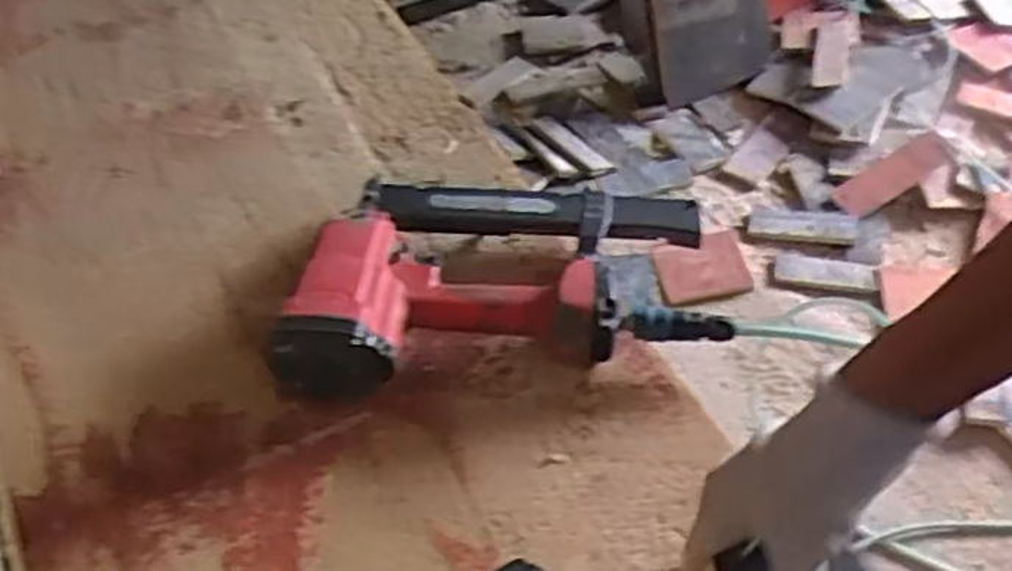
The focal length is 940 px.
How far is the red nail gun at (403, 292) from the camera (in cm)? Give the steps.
Opposite edges: (266, 350), (748, 280)
Actual size ≈ 39.4 cm
Apparent size = √((748 − 266)² + (350 − 280)²) = 487 px
Depth = focal length × actual size / apparent size = 940 × 39.4 / 487 = 76.0 cm
